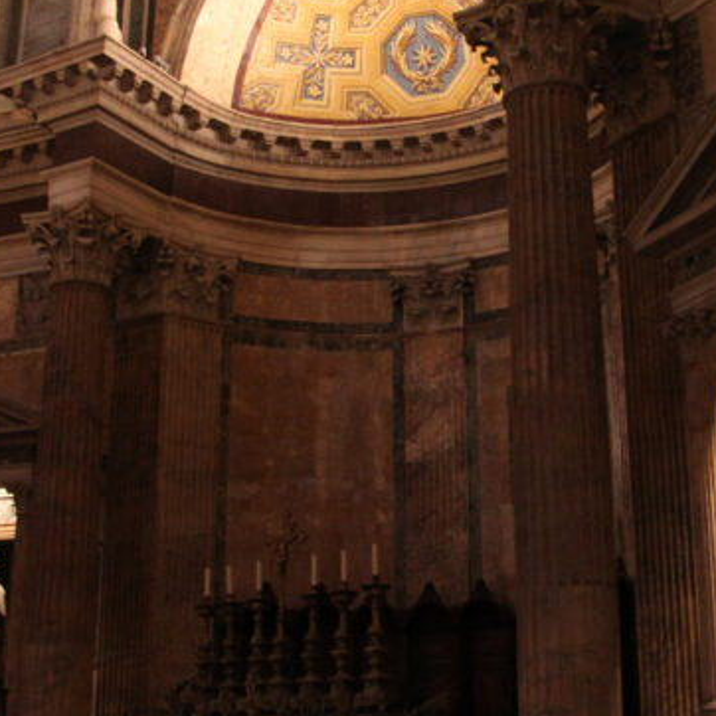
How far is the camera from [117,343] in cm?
1714

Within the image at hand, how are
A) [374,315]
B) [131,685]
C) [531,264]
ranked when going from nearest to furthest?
[531,264]
[131,685]
[374,315]

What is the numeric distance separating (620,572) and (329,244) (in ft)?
20.6

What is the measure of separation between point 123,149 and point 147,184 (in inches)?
21.0

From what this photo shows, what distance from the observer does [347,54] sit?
64.4ft

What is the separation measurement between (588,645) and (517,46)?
473 centimetres

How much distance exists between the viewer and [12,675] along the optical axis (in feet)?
54.6

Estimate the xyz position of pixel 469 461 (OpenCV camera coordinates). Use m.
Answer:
(1.43, 1.32, 17.40)

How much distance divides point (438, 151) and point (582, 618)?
33.1 feet

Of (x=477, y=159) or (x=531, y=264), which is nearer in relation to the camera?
(x=531, y=264)

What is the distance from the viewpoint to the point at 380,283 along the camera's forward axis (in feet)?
60.9

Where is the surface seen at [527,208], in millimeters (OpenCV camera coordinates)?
(1324, -1169, 10569)

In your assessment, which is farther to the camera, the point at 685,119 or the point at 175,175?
the point at 175,175

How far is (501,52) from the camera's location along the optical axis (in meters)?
11.1

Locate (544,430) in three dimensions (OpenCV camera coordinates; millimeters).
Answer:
(1379, 533, 10025)

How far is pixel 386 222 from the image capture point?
1869 centimetres

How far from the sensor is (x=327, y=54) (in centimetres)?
1953

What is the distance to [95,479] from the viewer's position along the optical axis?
1529cm

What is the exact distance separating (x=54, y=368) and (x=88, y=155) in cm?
260

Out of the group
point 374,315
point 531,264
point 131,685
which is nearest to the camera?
point 531,264

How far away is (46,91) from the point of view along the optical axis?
16.5m

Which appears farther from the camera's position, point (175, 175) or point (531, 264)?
point (175, 175)

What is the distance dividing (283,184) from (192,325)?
2.62 metres
